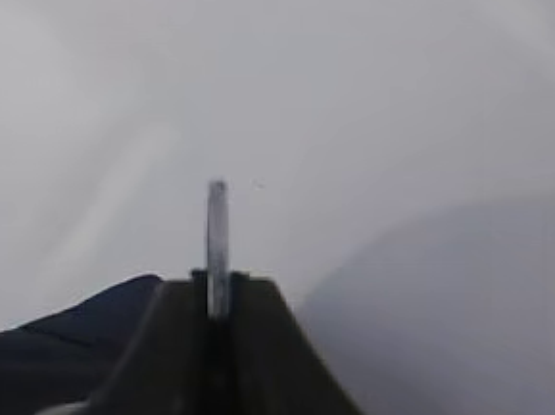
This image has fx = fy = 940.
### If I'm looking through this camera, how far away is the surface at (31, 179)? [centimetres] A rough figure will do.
~41 cm

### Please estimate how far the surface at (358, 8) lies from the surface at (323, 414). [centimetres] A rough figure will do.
~31 cm

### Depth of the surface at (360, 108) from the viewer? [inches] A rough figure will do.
~14 in

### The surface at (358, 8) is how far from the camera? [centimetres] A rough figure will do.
~38 cm

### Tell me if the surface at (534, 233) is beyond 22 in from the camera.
No

